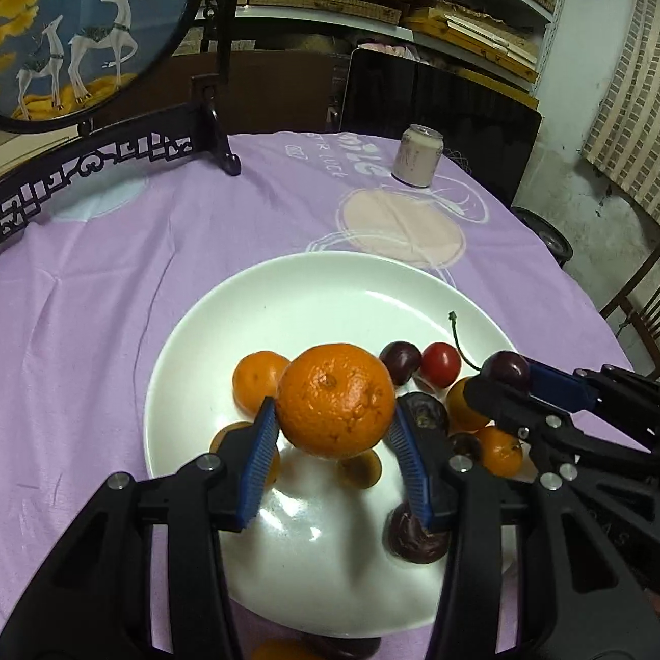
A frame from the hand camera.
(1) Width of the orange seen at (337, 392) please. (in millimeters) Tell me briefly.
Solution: Close to 42 millimeters.
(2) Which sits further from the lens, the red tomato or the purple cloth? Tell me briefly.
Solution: The purple cloth, I'd say.
